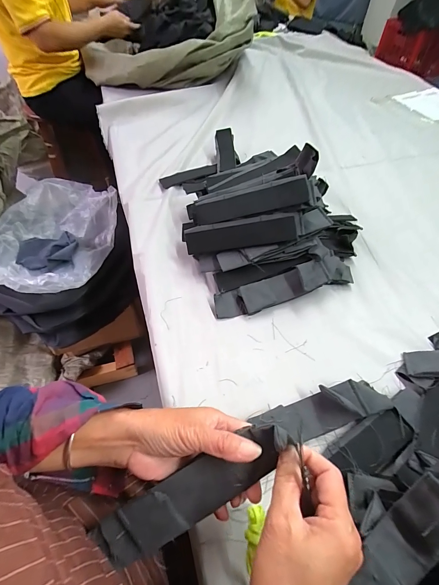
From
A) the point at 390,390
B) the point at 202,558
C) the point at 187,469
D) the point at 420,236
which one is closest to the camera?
the point at 187,469

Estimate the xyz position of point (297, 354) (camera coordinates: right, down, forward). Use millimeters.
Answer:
(117, 94, 444)

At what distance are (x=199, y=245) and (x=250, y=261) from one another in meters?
0.094

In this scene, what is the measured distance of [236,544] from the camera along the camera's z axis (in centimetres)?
30.8

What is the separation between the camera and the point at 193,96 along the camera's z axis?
41.09 inches

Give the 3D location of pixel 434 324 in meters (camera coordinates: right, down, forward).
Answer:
(0.350, 0.052, 0.480)

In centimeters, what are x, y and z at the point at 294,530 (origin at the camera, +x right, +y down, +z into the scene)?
(5.0, 16.0, 19.8)

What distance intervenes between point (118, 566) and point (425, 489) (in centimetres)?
29.3

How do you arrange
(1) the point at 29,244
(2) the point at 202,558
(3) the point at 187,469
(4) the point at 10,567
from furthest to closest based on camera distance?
(1) the point at 29,244 > (2) the point at 202,558 > (3) the point at 187,469 > (4) the point at 10,567

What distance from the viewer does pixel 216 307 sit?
0.485 meters

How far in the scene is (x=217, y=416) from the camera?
0.293 meters

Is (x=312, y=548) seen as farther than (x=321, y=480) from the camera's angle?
No

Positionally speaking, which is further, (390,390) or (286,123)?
(286,123)

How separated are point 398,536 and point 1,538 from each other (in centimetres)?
32.7

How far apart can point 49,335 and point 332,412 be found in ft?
2.617

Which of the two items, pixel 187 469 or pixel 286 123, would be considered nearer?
pixel 187 469

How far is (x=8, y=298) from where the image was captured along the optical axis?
81.3 centimetres

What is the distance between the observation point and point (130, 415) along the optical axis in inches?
10.62

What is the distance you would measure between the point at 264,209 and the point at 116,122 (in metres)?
0.701

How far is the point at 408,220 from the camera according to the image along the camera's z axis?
0.715 meters

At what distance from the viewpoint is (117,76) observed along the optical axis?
1051 millimetres

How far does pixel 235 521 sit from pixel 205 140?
0.863m

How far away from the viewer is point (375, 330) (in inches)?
18.62
